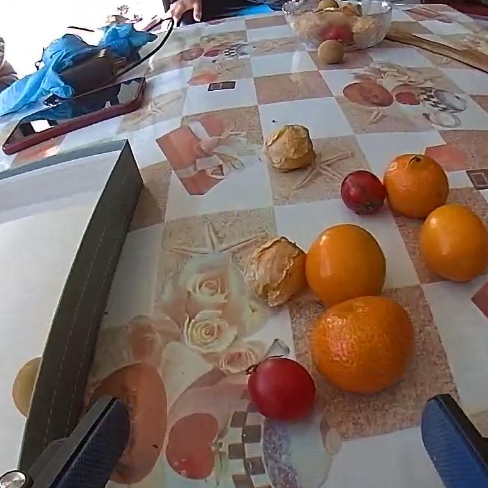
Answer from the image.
If this photo were flipped top-to-bottom, would the phone at column 76, row 113 be to the right or left of the red tomato at column 280, row 387?
left

A pointer held at the phone at column 76, row 113 should indicate the red tomato at column 280, row 387. Which way in the image does it aim horizontally, left or right?
right

If the image centre were the origin and the x-axis pointed left, would the loose brown fruit at column 331, row 50's x value be positive or negative?
negative

If two balls were rolled at equal speed straight from the camera, one to the red tomato at column 280, row 387 and one to the loose brown fruit at column 331, row 50, which object would be hit later, the red tomato at column 280, row 387 or the loose brown fruit at column 331, row 50?
the loose brown fruit

With a depth crop keeping only points closer than some threshold, which of the red tomato at column 280, row 387 or the phone at column 76, row 113 could be kept while the other is removed?
the red tomato

If the image were rotated 180 degrees, which side would the blue bag at column 62, row 65 be on, right or left?
right

